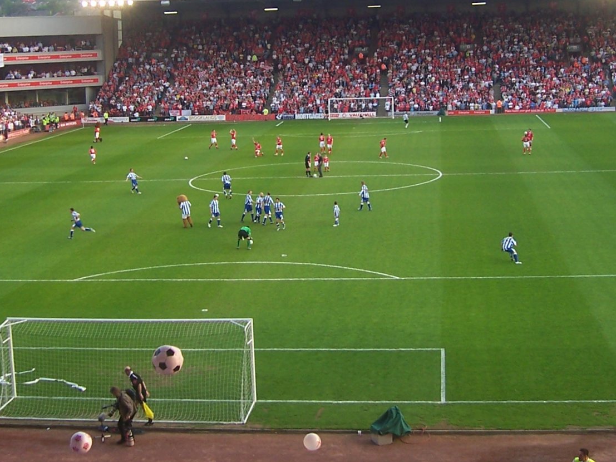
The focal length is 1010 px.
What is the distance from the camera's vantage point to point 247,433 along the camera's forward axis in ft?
67.0

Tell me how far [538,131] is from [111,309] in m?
40.5

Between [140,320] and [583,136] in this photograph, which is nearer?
[140,320]

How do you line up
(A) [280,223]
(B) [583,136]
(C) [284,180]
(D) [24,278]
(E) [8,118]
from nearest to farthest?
(D) [24,278] < (A) [280,223] < (C) [284,180] < (B) [583,136] < (E) [8,118]

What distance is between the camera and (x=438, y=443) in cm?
1956

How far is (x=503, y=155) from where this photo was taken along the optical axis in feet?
174

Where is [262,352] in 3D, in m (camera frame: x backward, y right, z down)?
(-24.66, -1.11, 2.95)

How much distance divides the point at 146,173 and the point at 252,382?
100ft

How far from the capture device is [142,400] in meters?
20.5

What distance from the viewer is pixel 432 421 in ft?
67.5

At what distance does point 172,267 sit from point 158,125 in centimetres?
4331

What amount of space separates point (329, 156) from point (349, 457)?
37.0 m

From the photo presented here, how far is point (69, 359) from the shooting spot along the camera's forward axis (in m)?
24.5

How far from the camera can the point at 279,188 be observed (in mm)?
46046

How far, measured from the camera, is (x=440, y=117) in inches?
2843

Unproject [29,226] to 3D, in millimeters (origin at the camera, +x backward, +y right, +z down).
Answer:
(-39435, -10909, -184)

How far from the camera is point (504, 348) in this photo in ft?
79.6

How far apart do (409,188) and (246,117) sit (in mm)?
33320

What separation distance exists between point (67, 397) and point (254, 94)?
57.9 metres

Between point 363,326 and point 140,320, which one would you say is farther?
point 363,326

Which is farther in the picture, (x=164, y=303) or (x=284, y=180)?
(x=284, y=180)

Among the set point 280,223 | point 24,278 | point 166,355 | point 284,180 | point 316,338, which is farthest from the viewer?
point 284,180

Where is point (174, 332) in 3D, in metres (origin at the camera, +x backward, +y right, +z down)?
(-25.33, -3.34, 2.54)
